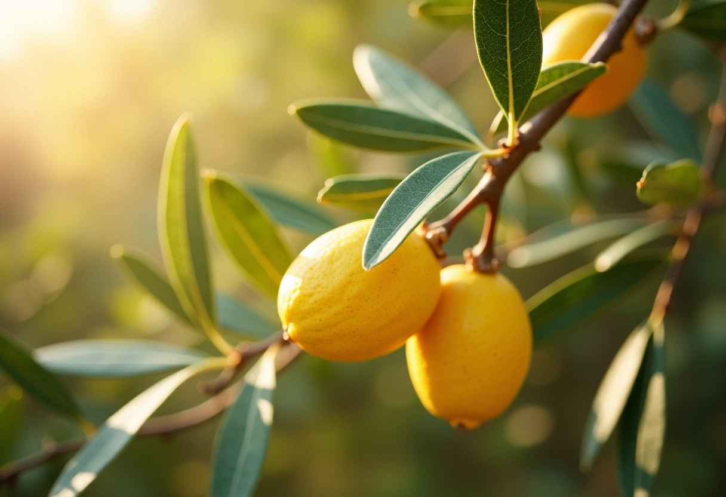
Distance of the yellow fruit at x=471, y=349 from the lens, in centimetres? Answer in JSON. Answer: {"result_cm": 21.2}
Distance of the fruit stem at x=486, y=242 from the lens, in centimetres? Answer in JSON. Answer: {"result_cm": 22.4}
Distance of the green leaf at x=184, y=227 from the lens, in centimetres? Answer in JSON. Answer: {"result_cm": 25.7}
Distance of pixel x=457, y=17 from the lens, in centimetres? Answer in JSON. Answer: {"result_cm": 25.3}
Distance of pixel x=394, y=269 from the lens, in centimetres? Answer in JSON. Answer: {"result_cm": 20.2}
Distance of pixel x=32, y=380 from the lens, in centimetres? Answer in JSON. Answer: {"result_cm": 27.2}
